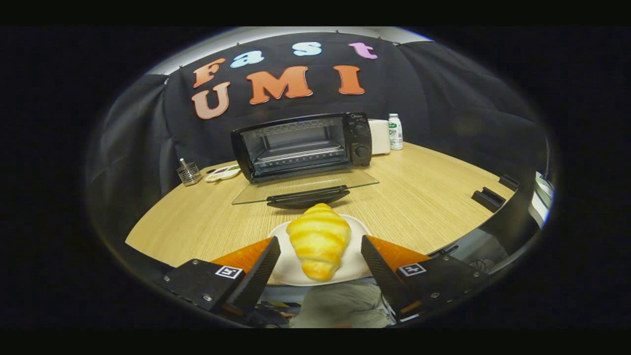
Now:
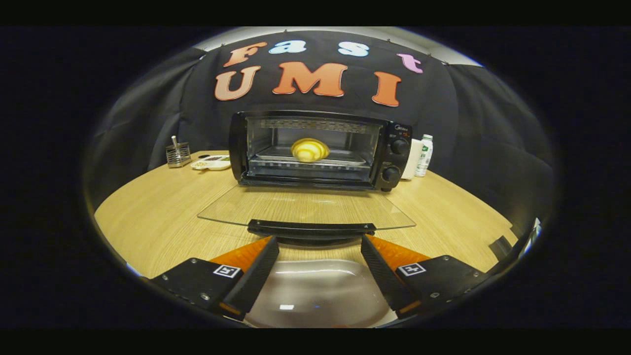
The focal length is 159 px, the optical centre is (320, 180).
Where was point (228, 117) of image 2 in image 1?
[222, 133]
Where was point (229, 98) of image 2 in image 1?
[213, 116]
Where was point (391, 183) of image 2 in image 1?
[365, 158]
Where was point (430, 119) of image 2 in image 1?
[397, 98]
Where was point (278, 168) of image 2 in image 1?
[277, 165]
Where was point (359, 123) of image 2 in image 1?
[327, 118]
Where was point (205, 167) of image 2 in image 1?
[218, 178]
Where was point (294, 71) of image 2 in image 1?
[262, 81]
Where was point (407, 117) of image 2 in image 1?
[376, 100]
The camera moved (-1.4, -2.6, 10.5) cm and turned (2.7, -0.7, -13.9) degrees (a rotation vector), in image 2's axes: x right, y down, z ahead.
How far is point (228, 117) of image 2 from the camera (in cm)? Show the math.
Match in image 1: (222, 133)
Lens distortion: too large to triangulate
Depth by eye ≈ 72.9 cm
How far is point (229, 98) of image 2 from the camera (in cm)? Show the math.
Match in image 1: (213, 116)
Lens distortion: too large to triangulate
Depth by eye ≈ 67.6 cm
